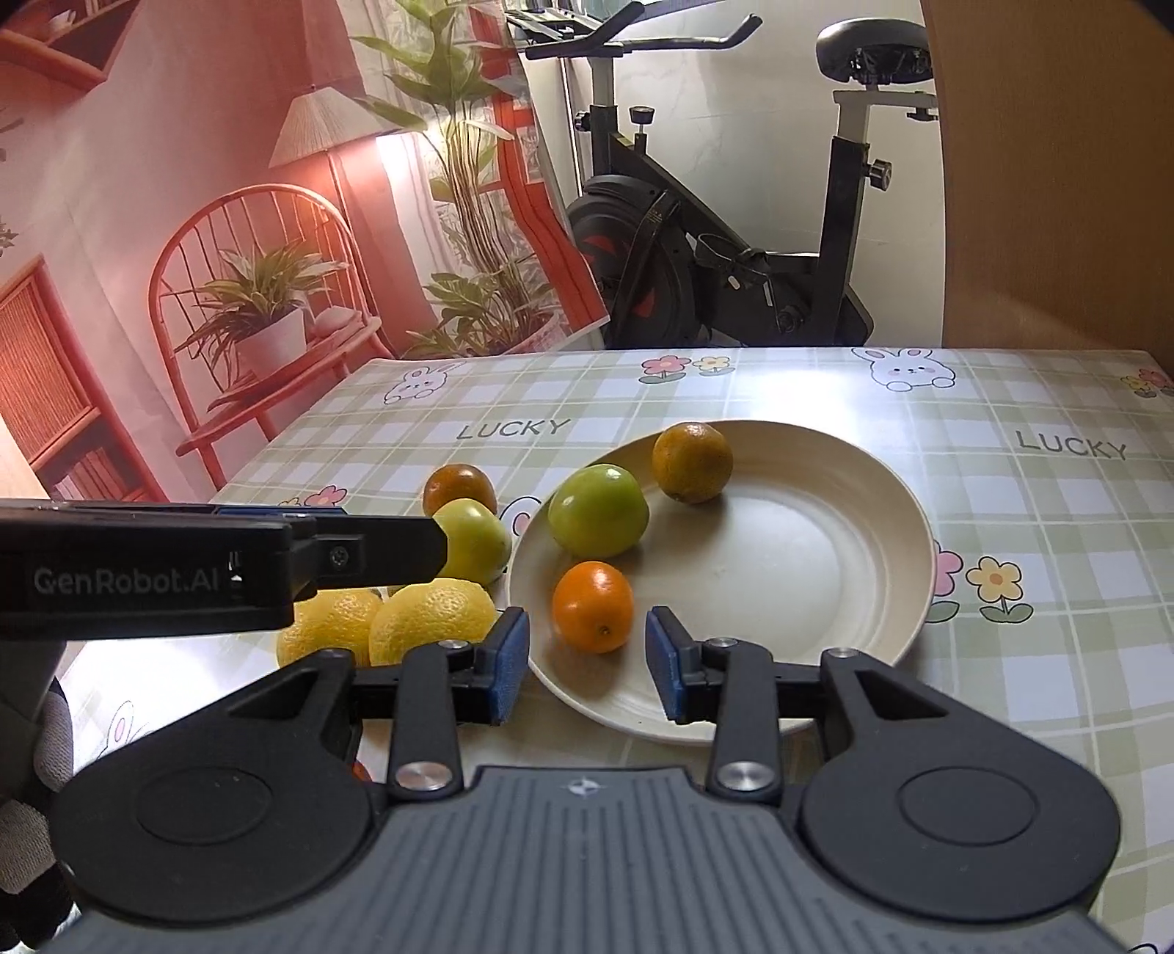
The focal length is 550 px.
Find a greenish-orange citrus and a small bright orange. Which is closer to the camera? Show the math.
Greenish-orange citrus: at (692, 462), depth: about 26.7 cm
Small bright orange: at (593, 606), depth: about 21.1 cm
Compare the depths: 21.1 < 26.7
Closer: small bright orange
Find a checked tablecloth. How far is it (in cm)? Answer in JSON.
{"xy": [1028, 514], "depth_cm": 21.7}
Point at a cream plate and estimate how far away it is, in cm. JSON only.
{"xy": [866, 528], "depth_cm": 23.4}
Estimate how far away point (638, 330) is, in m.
1.28
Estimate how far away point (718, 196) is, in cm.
122.0
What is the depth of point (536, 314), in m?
1.15
